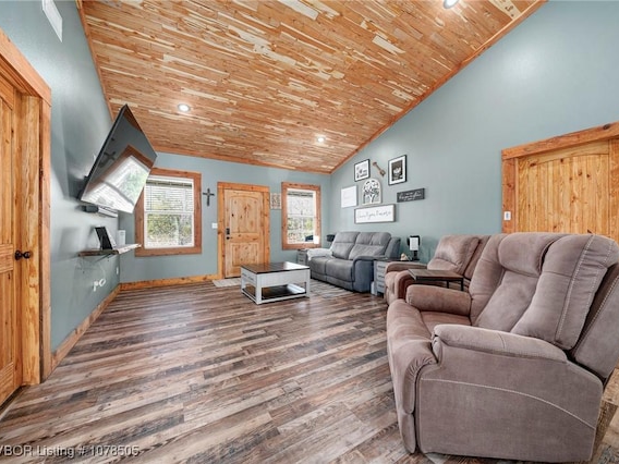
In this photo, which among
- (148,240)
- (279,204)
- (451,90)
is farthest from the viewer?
(279,204)

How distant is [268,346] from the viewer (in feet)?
7.23

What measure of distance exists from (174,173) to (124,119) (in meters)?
2.72

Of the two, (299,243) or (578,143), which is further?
(299,243)

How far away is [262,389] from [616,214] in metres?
3.63

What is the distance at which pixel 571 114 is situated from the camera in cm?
251

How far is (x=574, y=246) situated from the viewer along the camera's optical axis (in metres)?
1.11

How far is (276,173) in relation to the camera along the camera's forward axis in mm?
5815

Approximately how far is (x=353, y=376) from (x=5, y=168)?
2553mm

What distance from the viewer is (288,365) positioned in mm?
1902

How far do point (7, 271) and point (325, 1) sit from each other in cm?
335

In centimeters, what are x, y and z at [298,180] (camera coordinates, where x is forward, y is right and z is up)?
(605, -25, 125)

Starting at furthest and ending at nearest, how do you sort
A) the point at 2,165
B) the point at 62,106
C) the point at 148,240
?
the point at 148,240 > the point at 62,106 > the point at 2,165

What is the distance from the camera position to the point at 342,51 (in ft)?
9.97

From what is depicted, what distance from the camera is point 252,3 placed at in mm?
2467

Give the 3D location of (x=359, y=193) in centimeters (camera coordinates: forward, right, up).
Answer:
(541, 111, 85)

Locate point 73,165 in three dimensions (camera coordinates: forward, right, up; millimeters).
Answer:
(2358, -2137, 611)

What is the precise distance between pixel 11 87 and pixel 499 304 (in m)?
3.27

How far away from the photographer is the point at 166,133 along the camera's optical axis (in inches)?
172

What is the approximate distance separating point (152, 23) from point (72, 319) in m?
2.96

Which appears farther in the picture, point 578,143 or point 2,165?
point 578,143

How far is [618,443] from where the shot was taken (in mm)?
1126

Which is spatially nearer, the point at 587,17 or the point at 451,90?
the point at 587,17
